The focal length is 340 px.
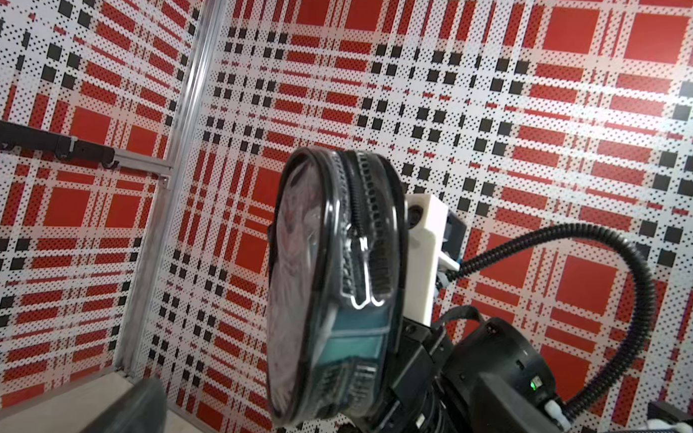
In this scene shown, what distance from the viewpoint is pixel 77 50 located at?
52.4 cm

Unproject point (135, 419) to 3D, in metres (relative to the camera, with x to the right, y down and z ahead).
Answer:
(-0.054, 0.048, 0.082)

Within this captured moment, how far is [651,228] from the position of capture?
545 mm

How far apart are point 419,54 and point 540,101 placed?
221 millimetres

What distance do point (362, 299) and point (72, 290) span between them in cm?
79.1

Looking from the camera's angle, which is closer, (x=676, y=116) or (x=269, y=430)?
(x=676, y=116)

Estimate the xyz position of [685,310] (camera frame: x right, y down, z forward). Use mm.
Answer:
(477, 124, 533)

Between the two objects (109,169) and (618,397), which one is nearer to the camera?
(618,397)

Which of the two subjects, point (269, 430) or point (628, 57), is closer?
point (628, 57)

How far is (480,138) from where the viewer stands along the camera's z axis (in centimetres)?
61.2

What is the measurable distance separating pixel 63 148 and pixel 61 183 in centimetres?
8.5

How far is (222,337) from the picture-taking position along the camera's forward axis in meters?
0.746

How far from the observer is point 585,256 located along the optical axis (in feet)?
1.858

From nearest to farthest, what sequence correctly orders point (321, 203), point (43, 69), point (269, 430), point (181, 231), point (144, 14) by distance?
point (321, 203)
point (43, 69)
point (144, 14)
point (269, 430)
point (181, 231)

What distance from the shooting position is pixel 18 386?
0.598m

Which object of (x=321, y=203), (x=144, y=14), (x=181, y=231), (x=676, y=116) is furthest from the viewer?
(x=181, y=231)

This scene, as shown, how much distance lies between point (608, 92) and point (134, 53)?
838 millimetres

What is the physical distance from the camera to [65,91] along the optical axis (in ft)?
1.725

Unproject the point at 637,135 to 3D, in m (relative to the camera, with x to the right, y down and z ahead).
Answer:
(0.438, -0.117, 0.554)

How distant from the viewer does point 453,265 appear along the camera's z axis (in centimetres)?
24.0

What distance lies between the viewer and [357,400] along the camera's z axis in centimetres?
12.3

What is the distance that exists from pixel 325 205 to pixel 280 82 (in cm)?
69.2

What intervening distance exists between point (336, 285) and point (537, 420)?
0.179 feet
